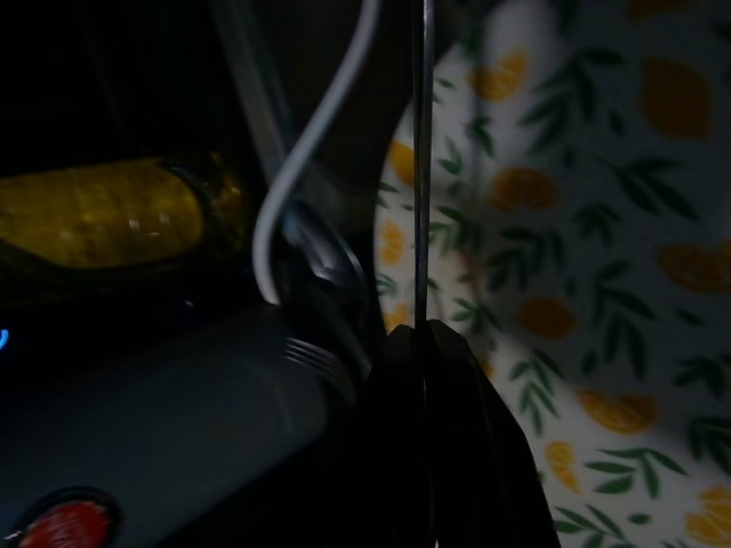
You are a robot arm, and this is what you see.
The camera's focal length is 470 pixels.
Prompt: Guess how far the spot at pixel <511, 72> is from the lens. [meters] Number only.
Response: 0.127

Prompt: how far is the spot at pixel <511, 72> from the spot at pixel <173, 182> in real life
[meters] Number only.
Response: 0.268

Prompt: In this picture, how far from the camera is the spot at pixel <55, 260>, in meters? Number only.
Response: 0.292

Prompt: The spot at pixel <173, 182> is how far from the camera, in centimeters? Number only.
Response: 32.7

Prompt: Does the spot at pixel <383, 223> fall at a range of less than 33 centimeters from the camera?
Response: yes

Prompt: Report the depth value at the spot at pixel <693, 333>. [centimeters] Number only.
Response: 11.4

